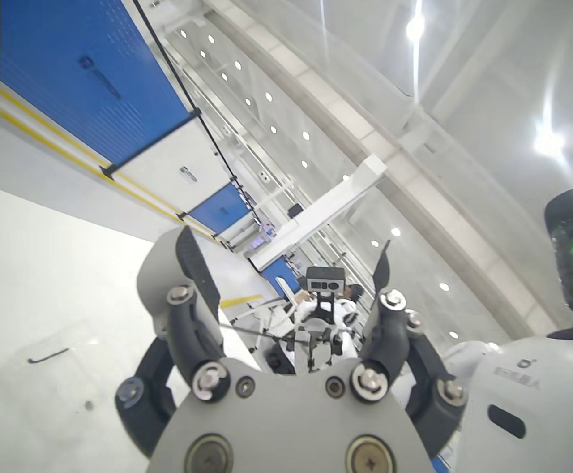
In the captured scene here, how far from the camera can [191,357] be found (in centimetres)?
7.3

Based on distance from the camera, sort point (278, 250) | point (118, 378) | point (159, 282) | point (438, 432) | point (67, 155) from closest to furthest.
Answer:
point (438, 432) → point (159, 282) → point (118, 378) → point (67, 155) → point (278, 250)

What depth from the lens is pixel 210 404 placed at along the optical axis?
61 mm

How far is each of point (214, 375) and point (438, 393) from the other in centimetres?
7.7

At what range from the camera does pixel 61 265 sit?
0.325 m

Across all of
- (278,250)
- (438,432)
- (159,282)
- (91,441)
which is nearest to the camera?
(438,432)

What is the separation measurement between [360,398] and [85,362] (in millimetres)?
381

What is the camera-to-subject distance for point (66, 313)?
28.6 cm

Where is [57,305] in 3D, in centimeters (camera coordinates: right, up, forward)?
(-32.9, -9.7, 28.0)

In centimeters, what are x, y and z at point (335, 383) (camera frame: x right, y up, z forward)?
(1.5, -4.6, 6.6)

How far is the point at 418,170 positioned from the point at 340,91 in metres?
3.153

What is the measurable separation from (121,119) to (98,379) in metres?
2.339

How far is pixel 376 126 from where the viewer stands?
18.748ft

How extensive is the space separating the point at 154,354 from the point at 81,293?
373 mm

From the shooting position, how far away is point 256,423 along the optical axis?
57mm

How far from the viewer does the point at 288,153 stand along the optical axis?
24.884 feet

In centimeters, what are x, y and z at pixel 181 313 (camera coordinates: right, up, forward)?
(-4.3, -3.1, 8.4)

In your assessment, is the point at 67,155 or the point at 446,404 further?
the point at 67,155

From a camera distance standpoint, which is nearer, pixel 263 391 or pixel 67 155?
pixel 263 391

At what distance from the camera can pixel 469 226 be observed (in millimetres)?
5047

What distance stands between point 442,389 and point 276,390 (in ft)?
0.193

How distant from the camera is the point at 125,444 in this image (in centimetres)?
24.3
